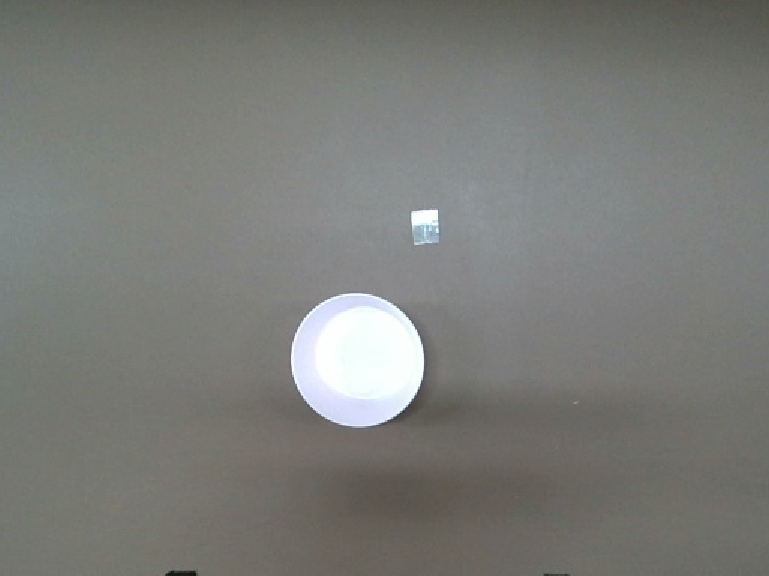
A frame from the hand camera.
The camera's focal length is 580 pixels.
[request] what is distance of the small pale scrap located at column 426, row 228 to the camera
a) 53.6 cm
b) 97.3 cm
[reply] a
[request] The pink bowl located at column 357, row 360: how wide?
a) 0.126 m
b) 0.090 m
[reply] a
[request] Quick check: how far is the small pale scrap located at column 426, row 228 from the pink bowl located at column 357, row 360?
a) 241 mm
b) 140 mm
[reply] b
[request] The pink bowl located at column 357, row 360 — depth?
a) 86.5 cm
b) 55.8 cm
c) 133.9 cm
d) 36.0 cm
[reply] b
